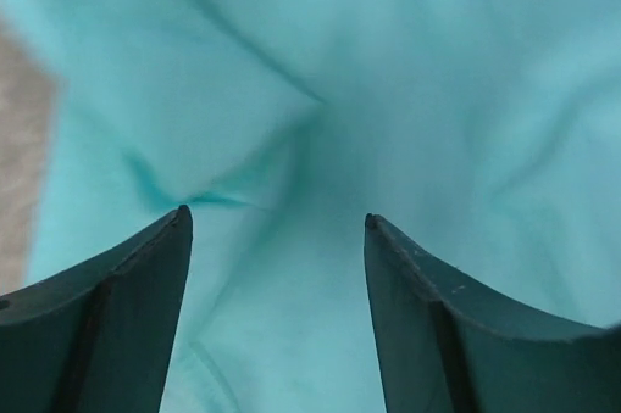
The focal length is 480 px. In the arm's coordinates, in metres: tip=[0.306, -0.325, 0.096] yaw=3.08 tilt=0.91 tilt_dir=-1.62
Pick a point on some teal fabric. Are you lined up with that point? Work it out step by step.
Teal fabric: at (288, 52)
Where the gripper would land if lowered straight down: (287, 208)
Offset right in the image: about -0.001 m
Offset up in the image: about 0.073 m
Image right, in the arm's axes = (cos(yaw), sin(yaw)) = (cos(3.08), sin(3.08)) = (-0.998, 0.062)
Image up, in the arm's axes = (-sin(yaw), cos(yaw)) = (-0.062, -0.998)
Move = offset right * image right + offset up * image up = -0.001 * (-0.998, 0.062) + 0.073 * (-0.062, -0.998) = (-0.004, -0.073) m
Goal = tip + move = (0.306, -0.325) + (-0.004, -0.073) = (0.302, -0.398) m
Length of the move = sqrt((-0.004)^2 + (-0.073)^2) = 0.073 m
Lined up (within 0.02 m)? 0.073 >= 0.02, so no
